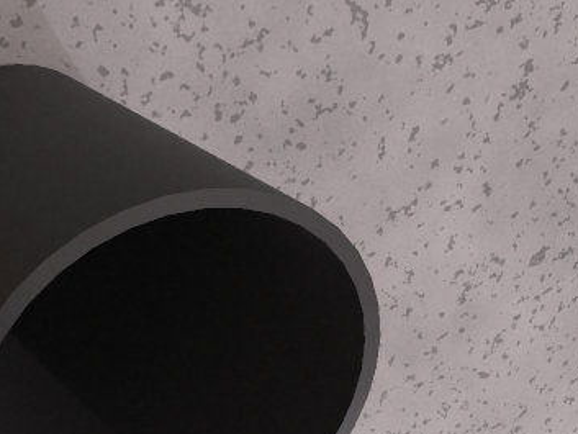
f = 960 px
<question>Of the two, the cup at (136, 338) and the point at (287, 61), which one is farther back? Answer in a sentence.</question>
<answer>The point at (287, 61) lies farther out.</answer>
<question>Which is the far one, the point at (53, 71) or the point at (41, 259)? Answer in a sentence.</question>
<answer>I'd go with the point at (53, 71).</answer>
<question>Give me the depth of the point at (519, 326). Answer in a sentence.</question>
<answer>The point at (519, 326) sits about 34.1 cm away.</answer>
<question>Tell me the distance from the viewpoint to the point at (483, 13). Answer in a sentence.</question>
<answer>I'd say 27.6 cm.</answer>
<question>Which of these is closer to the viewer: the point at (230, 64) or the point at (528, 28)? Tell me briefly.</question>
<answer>The point at (230, 64), it seems.</answer>
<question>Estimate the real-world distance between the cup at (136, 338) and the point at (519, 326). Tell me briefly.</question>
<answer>Looks like 17.7 cm.</answer>
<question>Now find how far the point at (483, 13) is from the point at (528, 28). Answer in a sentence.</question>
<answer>I get 1.8 cm.</answer>
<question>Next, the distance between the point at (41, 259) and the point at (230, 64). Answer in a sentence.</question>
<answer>I'd say 12.6 cm.</answer>
